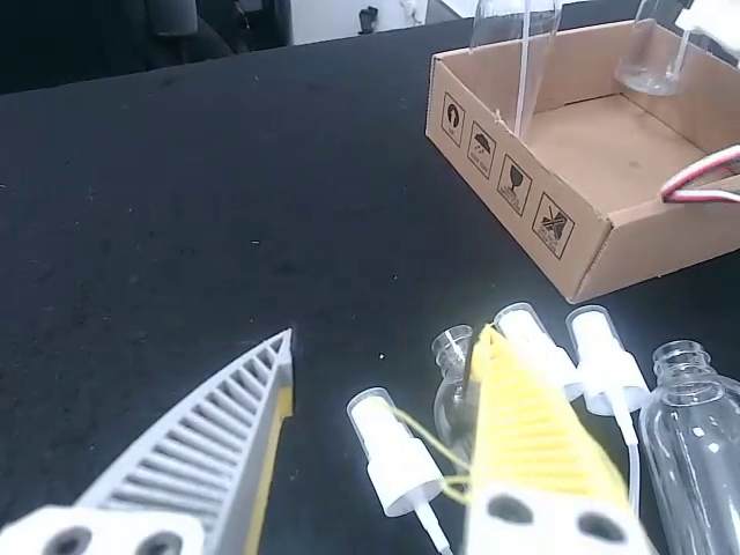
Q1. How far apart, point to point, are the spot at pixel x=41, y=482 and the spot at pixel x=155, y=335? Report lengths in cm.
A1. 6.9

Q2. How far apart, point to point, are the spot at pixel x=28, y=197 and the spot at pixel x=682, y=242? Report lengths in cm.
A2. 34.1

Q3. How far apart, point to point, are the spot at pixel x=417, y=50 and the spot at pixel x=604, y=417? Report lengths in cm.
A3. 31.7

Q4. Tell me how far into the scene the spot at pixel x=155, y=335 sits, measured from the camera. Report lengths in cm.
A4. 23.4

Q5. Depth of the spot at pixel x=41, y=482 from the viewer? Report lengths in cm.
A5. 19.1

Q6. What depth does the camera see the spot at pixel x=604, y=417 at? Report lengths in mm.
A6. 203

